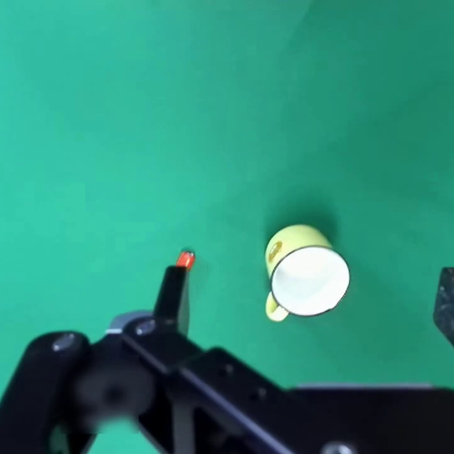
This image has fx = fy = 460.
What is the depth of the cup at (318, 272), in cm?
53.4
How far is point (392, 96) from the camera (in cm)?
55.5
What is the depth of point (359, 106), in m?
0.556
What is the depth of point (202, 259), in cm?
62.5
